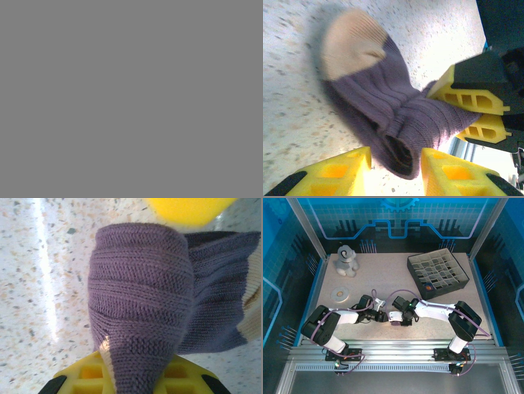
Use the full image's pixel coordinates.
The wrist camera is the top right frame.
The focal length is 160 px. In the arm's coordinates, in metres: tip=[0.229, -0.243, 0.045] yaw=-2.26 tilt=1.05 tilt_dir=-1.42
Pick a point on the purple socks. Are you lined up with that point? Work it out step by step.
Purple socks: at (385, 106)
Where the gripper would land if lowered straight down: (358, 151)
Offset right in the image: about 0.006 m
Offset up in the image: about 0.032 m
Image right, in the arm's axes = (cos(yaw), sin(yaw)) = (cos(-2.26), sin(-2.26)) = (-0.636, -0.772)
Image up, in the arm's axes = (-sin(yaw), cos(yaw)) = (0.772, -0.636)
Move = offset right * image right + offset up * image up = 0.006 * (-0.636, -0.772) + 0.032 * (0.772, -0.636) = (0.021, -0.025) m
New position = tip + move = (0.229, -0.243) + (0.021, -0.025) = (0.250, -0.268) m
Length of the move = sqrt(0.021^2 + (-0.025)^2) = 0.033 m
Lined up (within 0.02 m)? 0.033 >= 0.02, so no
